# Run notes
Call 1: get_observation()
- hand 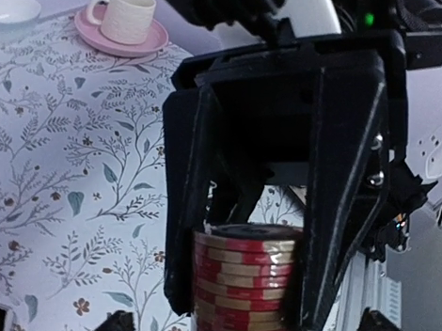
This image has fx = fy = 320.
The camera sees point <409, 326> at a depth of 0.406 metres.
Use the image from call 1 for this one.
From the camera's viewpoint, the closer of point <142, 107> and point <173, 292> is point <173, 292>.
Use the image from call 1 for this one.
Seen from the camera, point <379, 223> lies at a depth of 0.509 metres.
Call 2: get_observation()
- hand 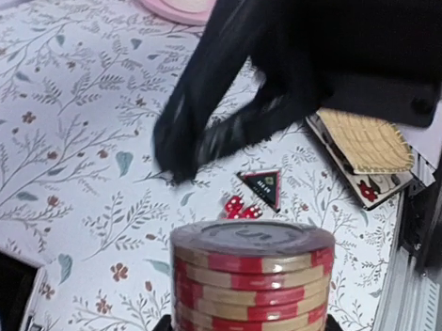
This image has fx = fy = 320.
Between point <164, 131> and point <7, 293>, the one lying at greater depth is point <7, 293>.
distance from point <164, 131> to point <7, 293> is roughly 0.218 metres
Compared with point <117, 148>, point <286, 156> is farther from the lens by 0.105 metres.
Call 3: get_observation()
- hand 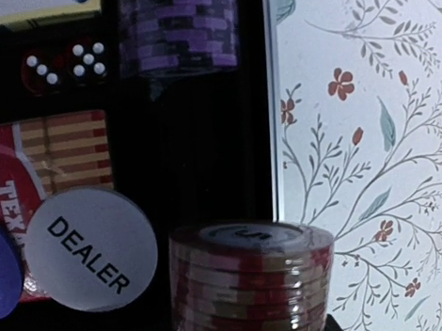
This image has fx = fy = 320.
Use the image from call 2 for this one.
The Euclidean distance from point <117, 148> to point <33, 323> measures 0.205 metres.
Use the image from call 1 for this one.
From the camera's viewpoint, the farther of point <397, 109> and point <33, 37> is point <33, 37>.
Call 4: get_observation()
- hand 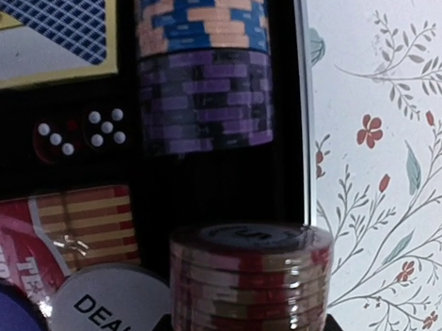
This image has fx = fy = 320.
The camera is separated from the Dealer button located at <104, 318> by 0.091 metres.
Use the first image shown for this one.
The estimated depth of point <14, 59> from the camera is 0.441 metres.
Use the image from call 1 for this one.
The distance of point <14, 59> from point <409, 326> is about 0.778 metres.
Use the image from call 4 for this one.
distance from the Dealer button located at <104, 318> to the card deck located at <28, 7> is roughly 0.097 metres
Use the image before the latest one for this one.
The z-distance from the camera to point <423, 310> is 0.216 metres.
